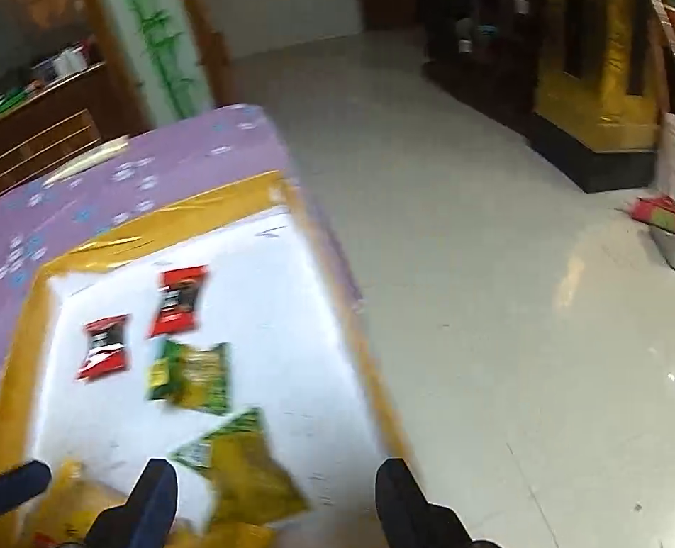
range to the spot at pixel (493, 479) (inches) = 35
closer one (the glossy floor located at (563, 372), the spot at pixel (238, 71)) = glossy floor located at (563, 372)
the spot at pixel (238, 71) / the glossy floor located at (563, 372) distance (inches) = 148
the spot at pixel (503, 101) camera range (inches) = 90
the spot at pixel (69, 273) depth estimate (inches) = 13
